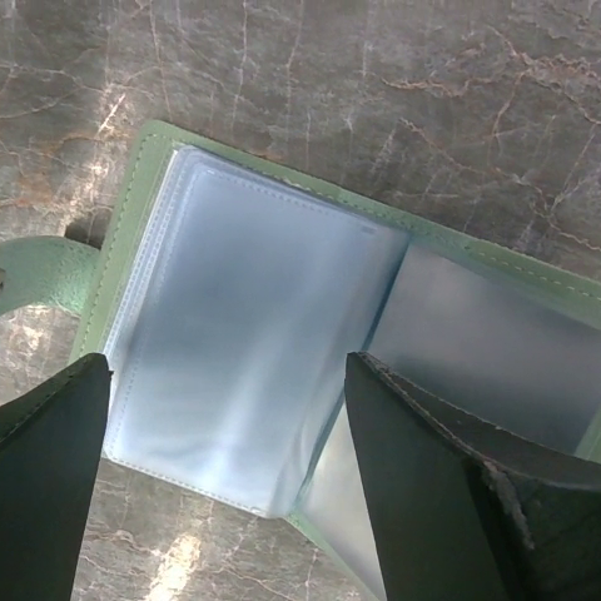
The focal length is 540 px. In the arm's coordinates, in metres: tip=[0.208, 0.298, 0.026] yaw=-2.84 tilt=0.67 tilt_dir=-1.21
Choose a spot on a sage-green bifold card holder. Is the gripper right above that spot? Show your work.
Sage-green bifold card holder: pixel (262, 274)
Going straight down, the gripper lands at: (228, 356)
Offset right in the picture: about 0.010 m
Offset up in the picture: about 0.024 m
Picture right, in the arm's axes = (cos(yaw), sin(yaw)) = (cos(-2.84), sin(-2.84)) = (-0.955, -0.297)
Picture up, in the arm's axes = (-sin(yaw), cos(yaw)) = (0.297, -0.955)
Move = offset right * picture right + offset up * picture up = 0.010 * (-0.955, -0.297) + 0.024 * (0.297, -0.955) = (-0.002, -0.026) m
Target = tip + move = (0.208, 0.298) + (-0.002, -0.026) = (0.206, 0.272) m
Length of the move = sqrt((-0.002)^2 + (-0.026)^2) = 0.026 m
Lined up (within 0.02 m)? 0.026 >= 0.02, so no
